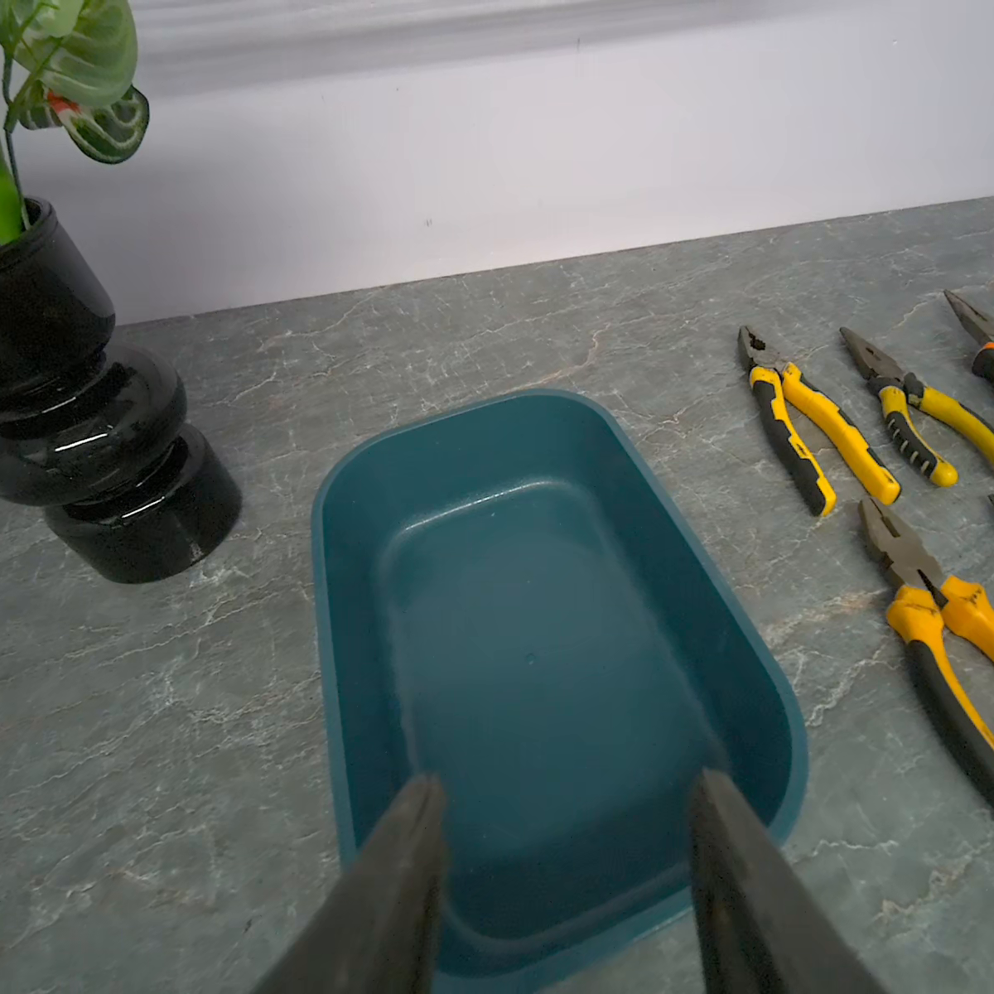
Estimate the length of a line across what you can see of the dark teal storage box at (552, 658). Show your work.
Real size ~ 16.9 cm
Opposite edges: (334, 796), (710, 559)
Size in pixels = sqrt((710 - 334)**2 + (796 - 559)**2) = 444 px
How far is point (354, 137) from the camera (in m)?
0.50
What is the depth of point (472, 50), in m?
0.47
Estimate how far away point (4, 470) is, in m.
0.28
